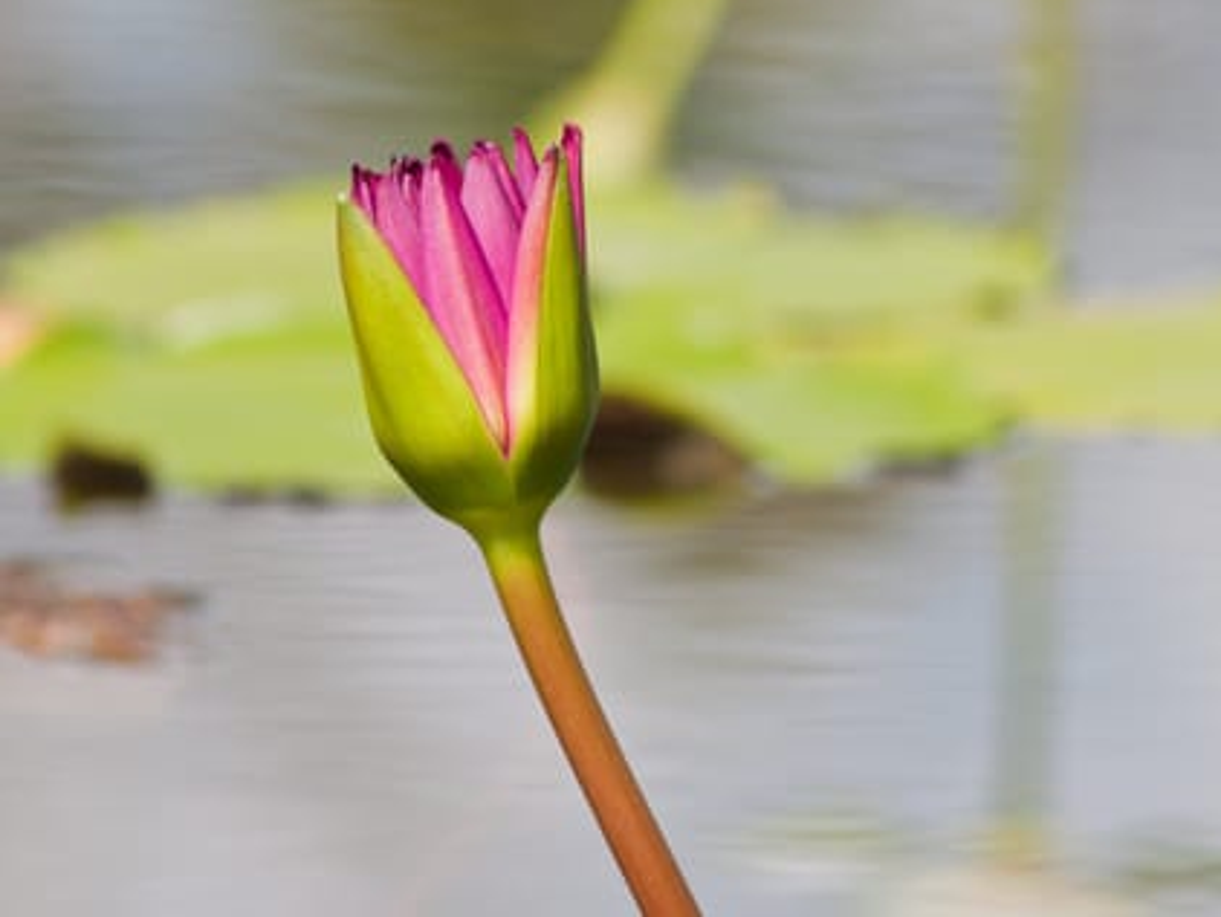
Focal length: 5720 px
camera range to the green sepal at x=556, y=363 ... 91.7 cm
the green sepal at x=556, y=363 to point x=533, y=201 dist ... 2.7 cm
sensor-to-point x=516, y=380 distance ... 91.6 cm
depth to the pink petal at x=528, y=293 ... 91.2 cm
the lotus flower bud at x=475, y=325 distance from viewpoint ... 91.0 cm
point x=533, y=201 depth from viewpoint ... 90.8 cm
